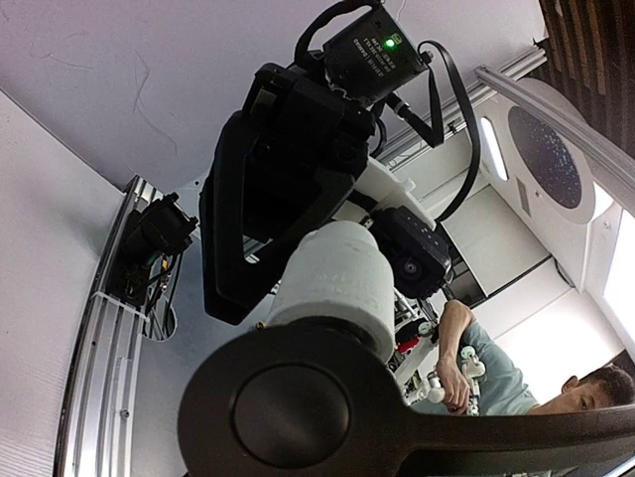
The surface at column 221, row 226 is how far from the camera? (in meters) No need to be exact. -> 0.12 m
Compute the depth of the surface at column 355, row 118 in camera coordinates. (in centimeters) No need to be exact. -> 15 cm
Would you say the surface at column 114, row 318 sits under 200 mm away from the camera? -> no
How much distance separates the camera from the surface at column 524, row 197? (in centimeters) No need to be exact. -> 394 cm
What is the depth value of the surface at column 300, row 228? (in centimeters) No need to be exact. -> 14 cm
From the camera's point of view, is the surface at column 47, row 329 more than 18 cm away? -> yes
